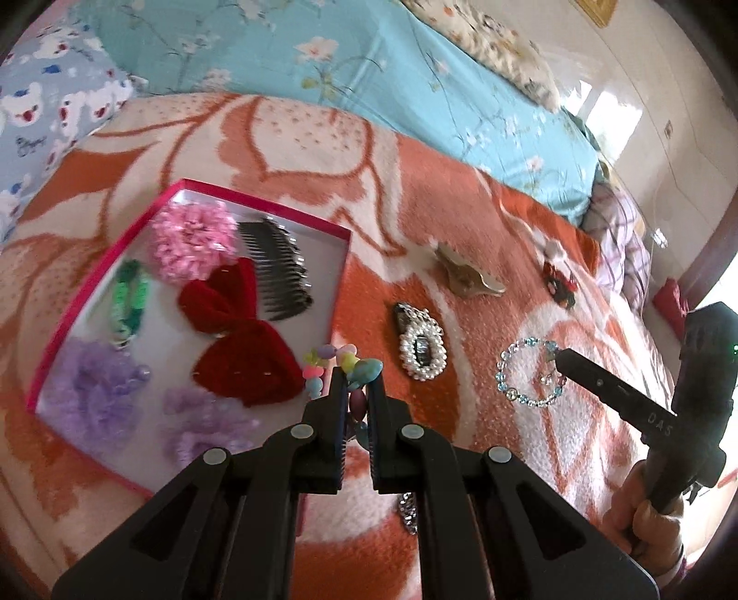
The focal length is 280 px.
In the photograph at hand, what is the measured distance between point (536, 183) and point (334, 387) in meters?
0.774

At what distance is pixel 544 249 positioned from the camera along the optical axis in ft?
1.691

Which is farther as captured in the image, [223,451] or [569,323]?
[569,323]

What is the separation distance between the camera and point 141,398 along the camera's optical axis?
148 mm

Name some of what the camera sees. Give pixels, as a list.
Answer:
- pastel bead bracelet [342,365]
- red-rimmed tray [99,277]
- blue crystal bracelet [531,372]

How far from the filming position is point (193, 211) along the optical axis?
0.219m

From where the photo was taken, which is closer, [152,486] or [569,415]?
[152,486]

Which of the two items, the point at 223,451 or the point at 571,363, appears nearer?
the point at 223,451

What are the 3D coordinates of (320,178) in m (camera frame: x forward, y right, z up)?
(0.373, -0.048, 0.176)

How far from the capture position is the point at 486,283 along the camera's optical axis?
0.345 m

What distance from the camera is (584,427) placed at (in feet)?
0.807

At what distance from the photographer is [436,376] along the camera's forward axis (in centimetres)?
27.4

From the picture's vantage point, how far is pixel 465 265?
33.8 cm

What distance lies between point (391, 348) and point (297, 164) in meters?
0.284

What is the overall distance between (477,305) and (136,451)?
0.388m

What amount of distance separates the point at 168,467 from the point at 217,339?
105 millimetres

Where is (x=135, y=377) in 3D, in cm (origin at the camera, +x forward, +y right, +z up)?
(15.0, -15.3, -5.1)

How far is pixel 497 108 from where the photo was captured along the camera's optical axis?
45.0cm
